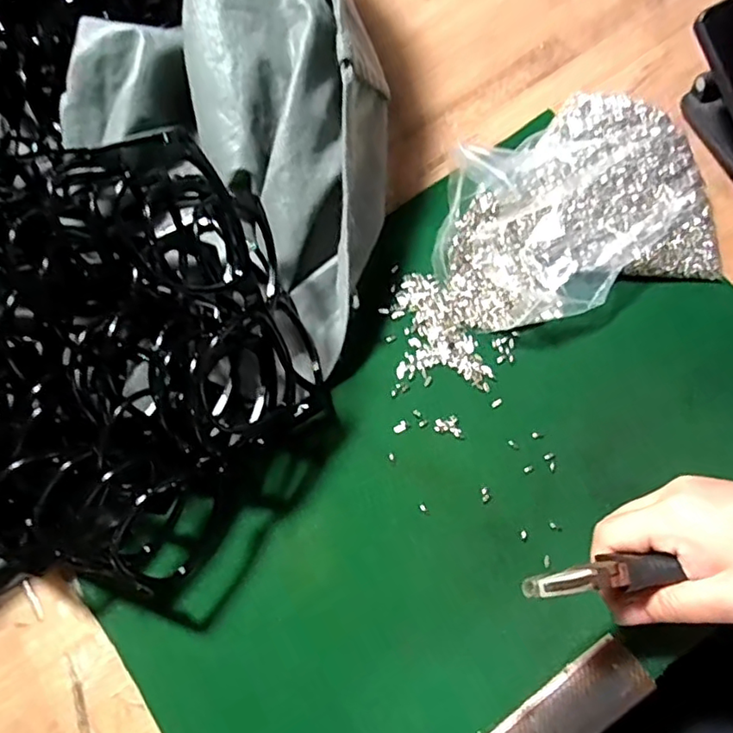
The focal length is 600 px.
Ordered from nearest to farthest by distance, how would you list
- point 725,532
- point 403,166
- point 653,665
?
point 725,532, point 653,665, point 403,166

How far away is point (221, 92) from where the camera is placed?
36.7cm

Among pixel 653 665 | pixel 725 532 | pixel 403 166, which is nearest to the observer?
pixel 725 532

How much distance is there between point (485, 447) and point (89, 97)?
0.312 metres

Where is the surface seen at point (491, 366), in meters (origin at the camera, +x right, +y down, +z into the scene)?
(0.078, 0.001, 0.368)

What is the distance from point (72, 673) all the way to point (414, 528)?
20.4 centimetres

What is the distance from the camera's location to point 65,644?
0.337 metres

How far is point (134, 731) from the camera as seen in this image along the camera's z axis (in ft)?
1.036

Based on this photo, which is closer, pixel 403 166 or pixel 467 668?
pixel 467 668

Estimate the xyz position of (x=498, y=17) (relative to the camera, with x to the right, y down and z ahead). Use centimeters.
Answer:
(10.0, -25.9, 47.0)

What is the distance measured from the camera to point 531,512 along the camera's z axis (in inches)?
13.12

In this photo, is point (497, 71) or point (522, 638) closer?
point (522, 638)

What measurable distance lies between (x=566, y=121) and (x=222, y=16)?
21.1cm

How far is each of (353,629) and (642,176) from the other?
0.321 m

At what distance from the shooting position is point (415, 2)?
484 mm

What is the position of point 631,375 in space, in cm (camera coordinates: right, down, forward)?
(16.4, 0.6, 36.0)

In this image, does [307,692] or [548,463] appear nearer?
[307,692]

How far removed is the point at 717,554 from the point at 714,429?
0.122 meters

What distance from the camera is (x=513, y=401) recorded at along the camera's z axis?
35.7 cm

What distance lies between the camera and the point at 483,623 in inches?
12.47

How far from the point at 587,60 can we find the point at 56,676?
1.738 ft

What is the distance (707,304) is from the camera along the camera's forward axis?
36.6 centimetres

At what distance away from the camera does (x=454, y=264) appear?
0.391 metres
